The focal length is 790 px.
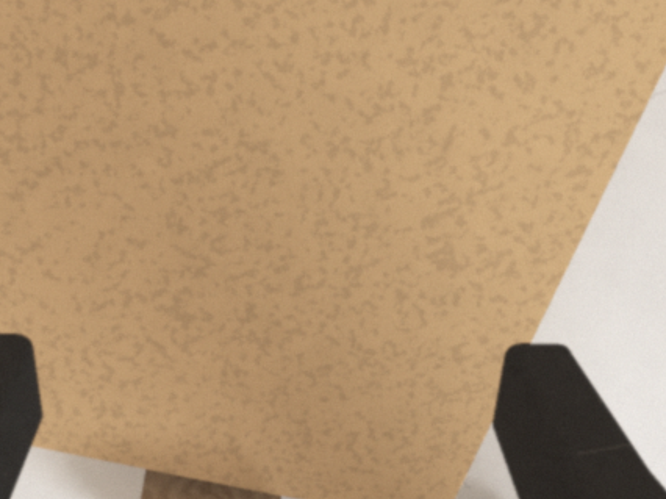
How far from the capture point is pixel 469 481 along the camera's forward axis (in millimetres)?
324

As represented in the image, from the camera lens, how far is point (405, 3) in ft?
0.68

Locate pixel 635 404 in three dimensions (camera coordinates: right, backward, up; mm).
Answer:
(113, -311, -57)

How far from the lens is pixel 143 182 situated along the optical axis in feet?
0.74

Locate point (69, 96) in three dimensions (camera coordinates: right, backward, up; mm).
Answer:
(-74, -212, 43)

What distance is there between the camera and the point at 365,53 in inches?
8.42

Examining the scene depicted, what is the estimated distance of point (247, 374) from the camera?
0.26m

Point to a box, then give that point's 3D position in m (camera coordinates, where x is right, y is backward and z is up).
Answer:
[257, 102], at (-0.021, -0.218, 0.041)

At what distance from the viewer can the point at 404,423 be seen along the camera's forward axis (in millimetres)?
277

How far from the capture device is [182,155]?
0.733ft

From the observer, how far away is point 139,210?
231 mm
